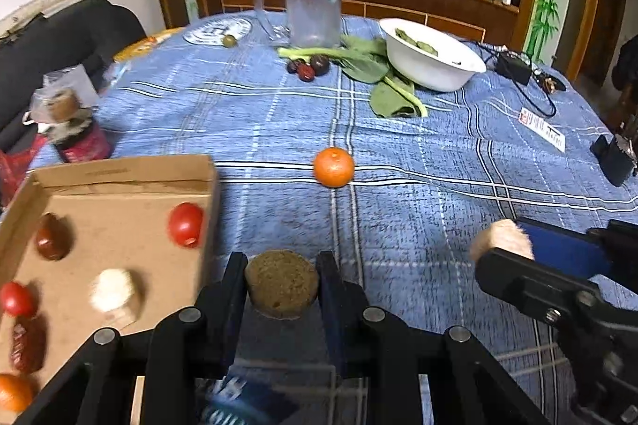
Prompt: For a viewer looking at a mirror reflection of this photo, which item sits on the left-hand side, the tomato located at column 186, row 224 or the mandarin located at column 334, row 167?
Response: The mandarin.

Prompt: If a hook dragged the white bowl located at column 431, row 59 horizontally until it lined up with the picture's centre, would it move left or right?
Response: Left.

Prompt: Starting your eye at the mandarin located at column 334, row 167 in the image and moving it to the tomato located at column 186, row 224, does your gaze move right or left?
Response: Left.

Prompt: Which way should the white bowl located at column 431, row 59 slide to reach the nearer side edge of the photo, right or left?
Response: Right.

